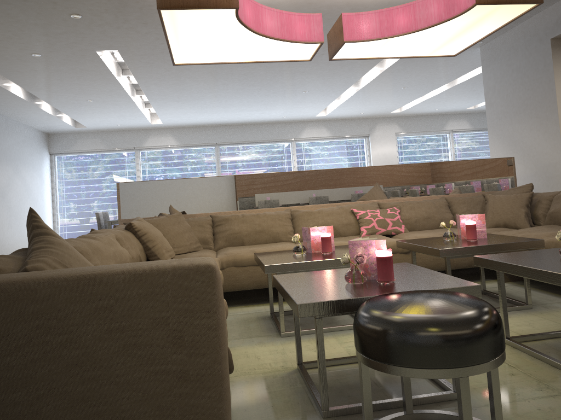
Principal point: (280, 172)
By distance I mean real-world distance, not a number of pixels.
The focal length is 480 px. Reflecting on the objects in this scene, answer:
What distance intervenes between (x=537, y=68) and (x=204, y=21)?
12.5 feet

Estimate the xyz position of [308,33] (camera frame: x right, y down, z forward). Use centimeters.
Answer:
(20, -103, 358)

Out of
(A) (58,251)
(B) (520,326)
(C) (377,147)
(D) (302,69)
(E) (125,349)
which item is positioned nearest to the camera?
(E) (125,349)

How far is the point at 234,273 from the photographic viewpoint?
11.4 ft

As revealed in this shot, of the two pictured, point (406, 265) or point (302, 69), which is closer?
point (406, 265)

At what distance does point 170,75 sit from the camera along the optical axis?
6427mm

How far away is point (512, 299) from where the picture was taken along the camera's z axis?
3.04 meters

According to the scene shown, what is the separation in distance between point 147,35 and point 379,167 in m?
2.65

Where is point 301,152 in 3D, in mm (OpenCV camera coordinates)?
(489, -444, 11231)

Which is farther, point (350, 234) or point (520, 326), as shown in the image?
point (350, 234)

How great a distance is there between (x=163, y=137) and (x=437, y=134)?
21.1 ft

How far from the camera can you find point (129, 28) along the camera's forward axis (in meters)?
4.65

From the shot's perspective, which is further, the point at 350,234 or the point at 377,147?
the point at 377,147

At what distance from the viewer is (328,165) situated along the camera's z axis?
37.1 ft

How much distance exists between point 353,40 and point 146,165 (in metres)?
7.85

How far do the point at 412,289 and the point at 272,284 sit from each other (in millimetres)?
1583

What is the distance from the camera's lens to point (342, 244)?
11.9 ft

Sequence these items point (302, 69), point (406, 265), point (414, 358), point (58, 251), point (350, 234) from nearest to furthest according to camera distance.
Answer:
point (414, 358) < point (58, 251) < point (406, 265) < point (350, 234) < point (302, 69)

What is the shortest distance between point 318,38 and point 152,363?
292 cm

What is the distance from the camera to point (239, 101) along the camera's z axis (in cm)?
840

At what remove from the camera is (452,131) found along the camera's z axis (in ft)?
38.4

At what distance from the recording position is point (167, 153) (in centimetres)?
1081

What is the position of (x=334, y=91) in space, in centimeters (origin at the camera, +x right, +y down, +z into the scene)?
(91, -136, 816)
